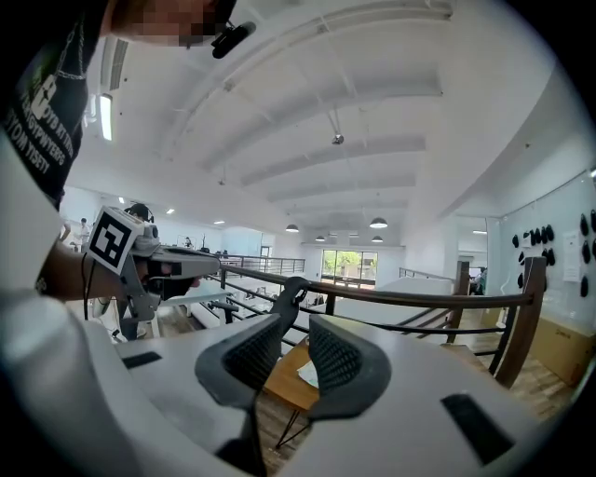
Pixel [269, 176] farther than pixel [387, 143] by, in m? Round it. Leave out the unit.
1.6
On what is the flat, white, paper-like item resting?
On a brown wooden surface
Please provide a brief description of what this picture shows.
The picture shows a wide-angle view of a bright, white-walled interior with a curved ceiling, railings, hanging lamps, and a person at the left beside a device bearing a black-and-white square marker.
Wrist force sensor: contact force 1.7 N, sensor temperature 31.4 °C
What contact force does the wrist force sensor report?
The wrist force sensor reports a contact force of 1.7 N.
How far back from the lens is the dark railing at [419, 300], in m? Round it. Leave out the unit.
0.6
Can you see whether pixel [304, 309] or pixel [233, 152] is farther from the camera?
pixel [233, 152]
How much farther away does pixel [304, 196] sit than pixel [244, 134], in m? Round it. Leave out the unit.
2.5
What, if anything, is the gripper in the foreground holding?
The gripper does not appear to be holding anything.
